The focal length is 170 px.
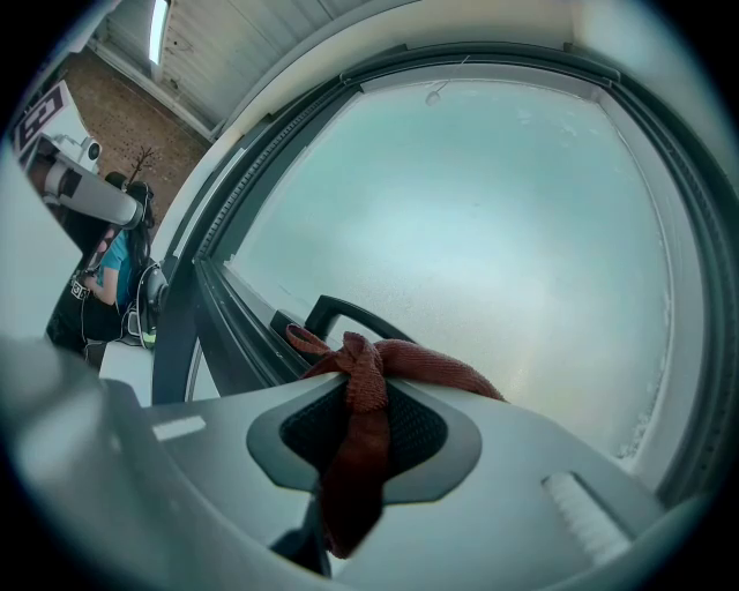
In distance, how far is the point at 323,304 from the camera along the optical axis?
0.161 metres

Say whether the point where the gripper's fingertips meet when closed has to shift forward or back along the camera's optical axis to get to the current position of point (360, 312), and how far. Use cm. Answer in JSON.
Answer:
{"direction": "forward", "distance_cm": 3.2}

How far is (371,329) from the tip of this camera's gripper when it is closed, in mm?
34

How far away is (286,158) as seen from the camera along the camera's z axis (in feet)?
1.264

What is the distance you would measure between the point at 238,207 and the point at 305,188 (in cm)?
19.0

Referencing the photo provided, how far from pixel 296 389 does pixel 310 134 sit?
618 mm

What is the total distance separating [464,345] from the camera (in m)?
0.133

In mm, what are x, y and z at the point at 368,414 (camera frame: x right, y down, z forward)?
(0, 68, 82)

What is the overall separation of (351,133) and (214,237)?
0.415 metres

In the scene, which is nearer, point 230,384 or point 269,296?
point 230,384

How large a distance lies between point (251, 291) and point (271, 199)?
0.260 m

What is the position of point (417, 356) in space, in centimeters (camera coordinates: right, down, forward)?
(2.7, 3.8, 9.3)

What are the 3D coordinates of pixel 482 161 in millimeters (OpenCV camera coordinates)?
(150, -170, 176)

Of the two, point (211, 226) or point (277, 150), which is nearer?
point (211, 226)

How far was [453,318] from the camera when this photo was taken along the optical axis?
0.144m

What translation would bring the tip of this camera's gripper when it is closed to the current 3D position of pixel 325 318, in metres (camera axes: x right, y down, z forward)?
(-0.034, -0.027, 0.051)

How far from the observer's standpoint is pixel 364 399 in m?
0.084

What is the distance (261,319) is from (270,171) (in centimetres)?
41.1

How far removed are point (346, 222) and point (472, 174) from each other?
178 mm

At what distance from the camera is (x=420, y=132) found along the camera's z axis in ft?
0.790

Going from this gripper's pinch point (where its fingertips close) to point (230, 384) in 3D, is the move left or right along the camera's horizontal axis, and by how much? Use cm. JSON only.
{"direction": "left", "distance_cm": 14.1}

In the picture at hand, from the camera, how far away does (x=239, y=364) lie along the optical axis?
119 mm

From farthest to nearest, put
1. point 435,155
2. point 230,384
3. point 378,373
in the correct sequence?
1. point 435,155
2. point 230,384
3. point 378,373

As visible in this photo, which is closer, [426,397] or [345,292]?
[426,397]

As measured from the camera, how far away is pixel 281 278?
25.8 centimetres

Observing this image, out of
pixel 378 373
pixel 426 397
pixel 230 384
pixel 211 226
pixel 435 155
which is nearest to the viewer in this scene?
pixel 426 397

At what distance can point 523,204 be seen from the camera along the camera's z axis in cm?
14.1
